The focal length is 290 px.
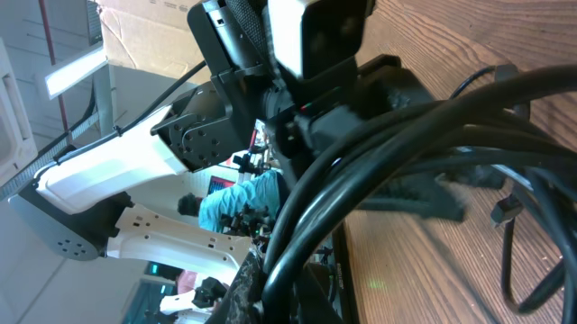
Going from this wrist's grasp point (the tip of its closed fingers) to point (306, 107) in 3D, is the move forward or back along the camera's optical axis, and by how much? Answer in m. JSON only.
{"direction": "forward", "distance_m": 0.074}

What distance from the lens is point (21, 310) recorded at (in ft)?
9.917

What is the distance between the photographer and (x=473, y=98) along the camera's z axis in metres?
0.071

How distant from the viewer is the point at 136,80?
348.8 centimetres

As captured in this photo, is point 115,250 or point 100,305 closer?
point 115,250

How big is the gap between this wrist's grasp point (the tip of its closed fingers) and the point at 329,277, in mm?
401

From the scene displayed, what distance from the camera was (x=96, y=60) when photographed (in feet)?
7.942

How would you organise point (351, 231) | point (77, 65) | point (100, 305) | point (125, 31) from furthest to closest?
point (100, 305) → point (77, 65) → point (125, 31) → point (351, 231)

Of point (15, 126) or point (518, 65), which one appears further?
point (15, 126)

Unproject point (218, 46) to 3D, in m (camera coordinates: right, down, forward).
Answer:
(-0.050, -0.085, 0.215)

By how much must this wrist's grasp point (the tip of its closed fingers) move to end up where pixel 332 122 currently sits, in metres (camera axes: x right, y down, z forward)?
(0.024, -0.055, 0.059)

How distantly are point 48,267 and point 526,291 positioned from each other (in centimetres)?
440.0

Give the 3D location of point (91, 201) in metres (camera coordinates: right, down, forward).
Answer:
(-0.225, 0.047, 0.336)

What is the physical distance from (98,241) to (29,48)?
3229 millimetres

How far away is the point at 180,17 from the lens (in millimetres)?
715

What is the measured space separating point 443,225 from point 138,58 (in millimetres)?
793

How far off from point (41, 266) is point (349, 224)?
4.106 m

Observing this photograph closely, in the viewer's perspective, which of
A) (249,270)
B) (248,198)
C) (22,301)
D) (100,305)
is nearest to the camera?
(249,270)

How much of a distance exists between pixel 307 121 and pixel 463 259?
20.9 centimetres

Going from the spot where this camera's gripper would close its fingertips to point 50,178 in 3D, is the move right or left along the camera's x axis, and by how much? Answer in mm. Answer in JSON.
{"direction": "left", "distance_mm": 262}

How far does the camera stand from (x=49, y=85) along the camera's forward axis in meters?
2.159

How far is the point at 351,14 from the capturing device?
0.443 feet

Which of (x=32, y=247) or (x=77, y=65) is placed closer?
(x=77, y=65)

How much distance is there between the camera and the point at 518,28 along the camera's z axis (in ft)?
0.855

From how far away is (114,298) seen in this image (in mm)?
3565

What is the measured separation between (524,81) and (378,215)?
0.378 m

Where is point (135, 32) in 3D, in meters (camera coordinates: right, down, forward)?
(-0.378, -0.322, 0.731)
